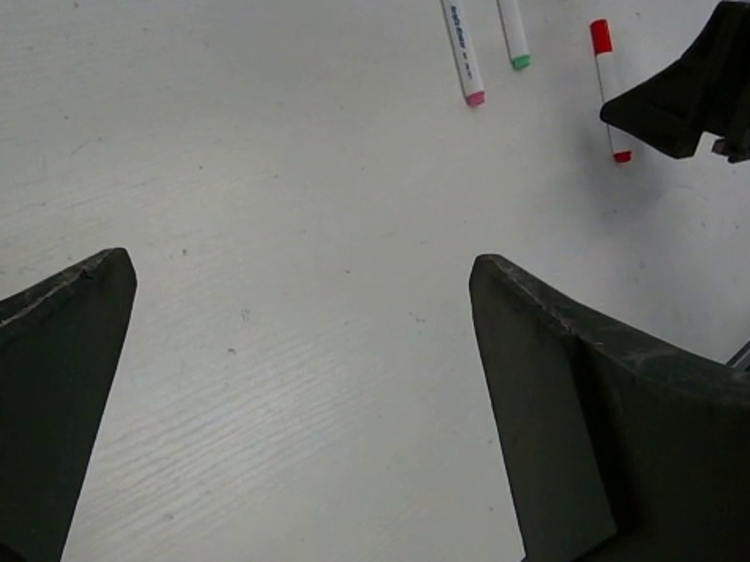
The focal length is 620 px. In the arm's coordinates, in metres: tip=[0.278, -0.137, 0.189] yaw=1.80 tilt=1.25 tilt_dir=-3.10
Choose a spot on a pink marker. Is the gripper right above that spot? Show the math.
Pink marker: at (455, 26)
Where the gripper would land: (138, 331)
Gap right in the picture ≈ 0.194 m
Gap up in the picture ≈ 0.219 m
Picture right, in the arm's axes = (cos(yaw), sin(yaw)) = (cos(1.80), sin(1.80)) = (-0.227, 0.974)
Picture up, in the arm's axes = (-sin(yaw), cos(yaw)) = (-0.974, -0.227)
Move = gap right × picture right + gap up × picture up = 0.194 × (-0.227, 0.974) + 0.219 × (-0.974, -0.227) = (-0.257, 0.139) m
Target = tip + move = (0.278, -0.137) + (-0.257, 0.139) = (0.021, 0.002) m
Length of the move = √((-0.257)² + 0.139²) = 0.292 m
Lined up (within 0.02 m)? 0.292 ≥ 0.02, so no
